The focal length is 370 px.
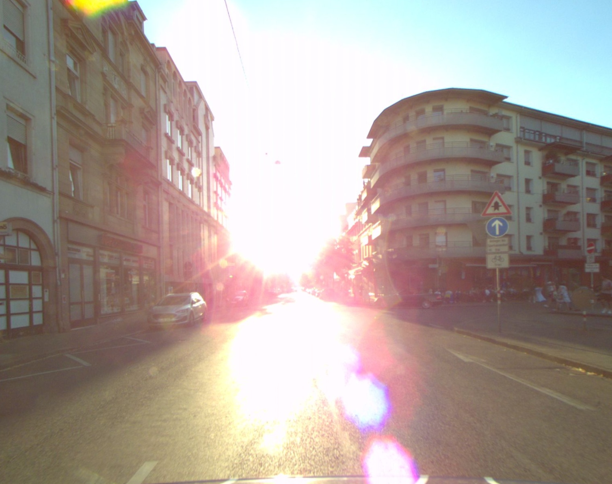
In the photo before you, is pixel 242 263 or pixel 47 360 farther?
pixel 242 263

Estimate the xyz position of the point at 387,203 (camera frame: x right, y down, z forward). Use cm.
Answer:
(782, -350, 3672)

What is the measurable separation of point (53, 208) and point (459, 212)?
98.4 feet

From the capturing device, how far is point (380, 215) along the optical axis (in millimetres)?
43639

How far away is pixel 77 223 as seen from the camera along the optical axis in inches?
591

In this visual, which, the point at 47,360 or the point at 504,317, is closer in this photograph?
the point at 47,360

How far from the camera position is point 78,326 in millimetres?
14779

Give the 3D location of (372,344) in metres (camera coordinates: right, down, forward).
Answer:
(1.85, 2.88, 10.03)

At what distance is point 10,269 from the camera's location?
1180cm

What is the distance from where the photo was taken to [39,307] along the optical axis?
42.5ft

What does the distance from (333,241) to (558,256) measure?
85.5 ft

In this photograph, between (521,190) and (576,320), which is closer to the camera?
(576,320)

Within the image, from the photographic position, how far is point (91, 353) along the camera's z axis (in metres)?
10.2

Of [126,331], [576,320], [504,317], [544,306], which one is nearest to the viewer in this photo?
[126,331]

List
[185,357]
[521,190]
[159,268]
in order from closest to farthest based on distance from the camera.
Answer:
[185,357] → [159,268] → [521,190]

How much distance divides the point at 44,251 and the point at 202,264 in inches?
874

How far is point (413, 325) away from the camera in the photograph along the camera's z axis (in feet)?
49.5

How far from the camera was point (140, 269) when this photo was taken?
21146 mm

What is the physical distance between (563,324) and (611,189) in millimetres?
38519

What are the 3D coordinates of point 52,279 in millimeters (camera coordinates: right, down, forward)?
(-9393, 1418, 13431)

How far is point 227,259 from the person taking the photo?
1869 inches

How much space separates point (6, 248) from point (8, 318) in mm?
2224

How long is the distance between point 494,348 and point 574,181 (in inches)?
1557
